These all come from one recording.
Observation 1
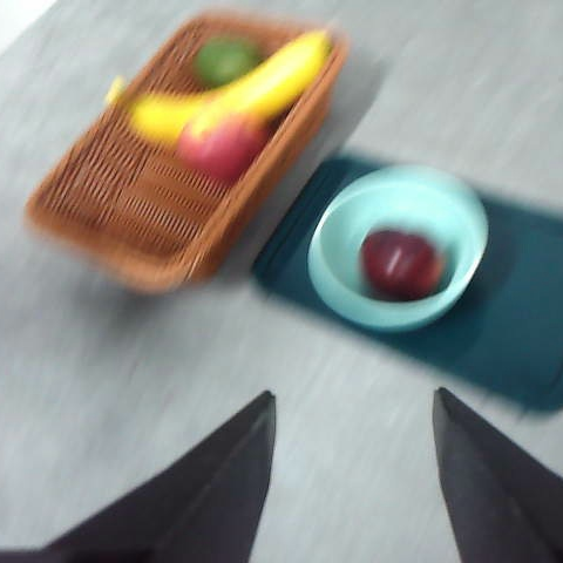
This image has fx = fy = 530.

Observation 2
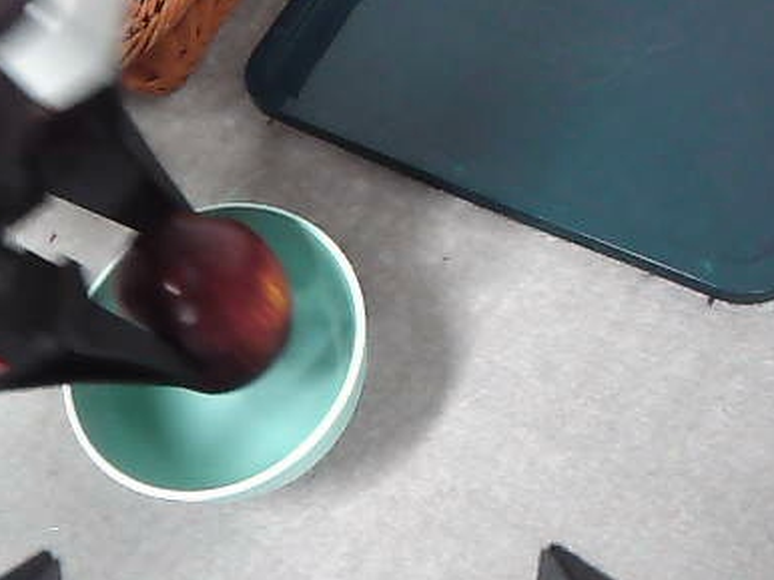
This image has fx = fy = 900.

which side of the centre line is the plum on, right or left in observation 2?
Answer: Left
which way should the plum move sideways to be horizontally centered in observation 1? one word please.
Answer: Left
